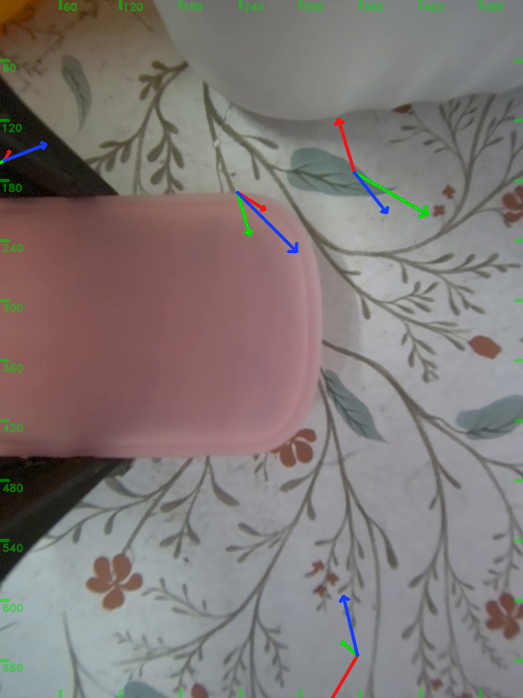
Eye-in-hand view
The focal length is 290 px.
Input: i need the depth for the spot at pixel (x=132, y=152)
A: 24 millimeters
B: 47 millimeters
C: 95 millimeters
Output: C: 95 millimeters
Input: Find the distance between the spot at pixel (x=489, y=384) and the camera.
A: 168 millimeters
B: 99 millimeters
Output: B: 99 millimeters
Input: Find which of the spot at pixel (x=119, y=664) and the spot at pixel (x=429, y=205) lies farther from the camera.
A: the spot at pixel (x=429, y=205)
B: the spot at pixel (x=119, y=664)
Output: B: the spot at pixel (x=119, y=664)
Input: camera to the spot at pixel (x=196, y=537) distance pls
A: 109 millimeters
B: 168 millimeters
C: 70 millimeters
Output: A: 109 millimeters
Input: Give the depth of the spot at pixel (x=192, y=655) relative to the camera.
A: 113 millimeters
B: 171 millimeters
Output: A: 113 millimeters
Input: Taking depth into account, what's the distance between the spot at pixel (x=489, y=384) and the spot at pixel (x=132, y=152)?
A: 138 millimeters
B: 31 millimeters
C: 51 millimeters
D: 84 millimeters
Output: A: 138 millimeters
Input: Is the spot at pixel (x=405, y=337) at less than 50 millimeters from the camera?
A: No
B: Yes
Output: A: No
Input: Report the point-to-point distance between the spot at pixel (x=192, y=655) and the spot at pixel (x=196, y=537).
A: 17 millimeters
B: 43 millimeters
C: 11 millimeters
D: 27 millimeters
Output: B: 43 millimeters
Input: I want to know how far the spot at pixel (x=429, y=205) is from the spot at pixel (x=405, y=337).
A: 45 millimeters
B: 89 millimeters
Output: A: 45 millimeters
